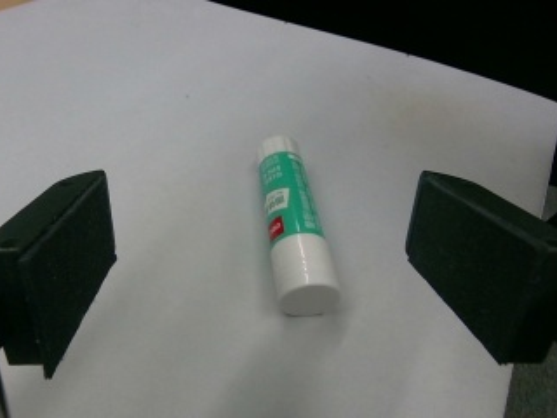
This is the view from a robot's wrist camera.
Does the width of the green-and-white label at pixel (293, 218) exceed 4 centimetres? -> No
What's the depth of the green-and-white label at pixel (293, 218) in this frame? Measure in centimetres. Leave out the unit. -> 16.7
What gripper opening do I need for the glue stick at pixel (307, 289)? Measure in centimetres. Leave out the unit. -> 2.3
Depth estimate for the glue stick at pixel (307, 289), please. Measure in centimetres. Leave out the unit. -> 14.6
